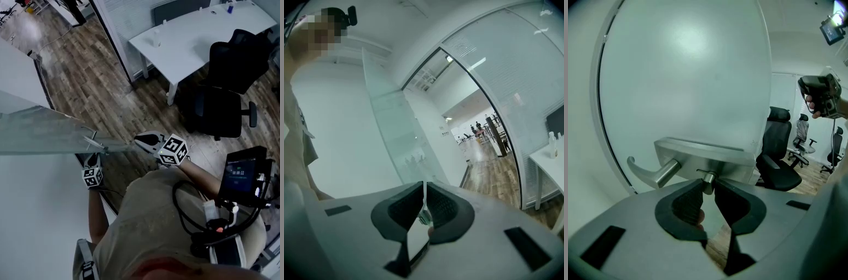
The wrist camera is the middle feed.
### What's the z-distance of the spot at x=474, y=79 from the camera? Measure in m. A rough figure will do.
Approx. 0.63m.

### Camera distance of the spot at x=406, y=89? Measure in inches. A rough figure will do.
Approx. 78in.

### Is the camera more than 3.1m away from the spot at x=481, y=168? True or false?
False.

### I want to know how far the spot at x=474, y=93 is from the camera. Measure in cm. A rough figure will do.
Approx. 206cm.

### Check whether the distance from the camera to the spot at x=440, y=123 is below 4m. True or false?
True.

